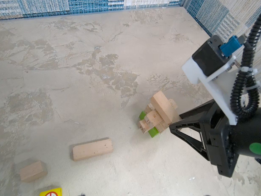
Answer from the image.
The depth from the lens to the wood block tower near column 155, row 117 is 27.1 cm.
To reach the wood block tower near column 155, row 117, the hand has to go right.
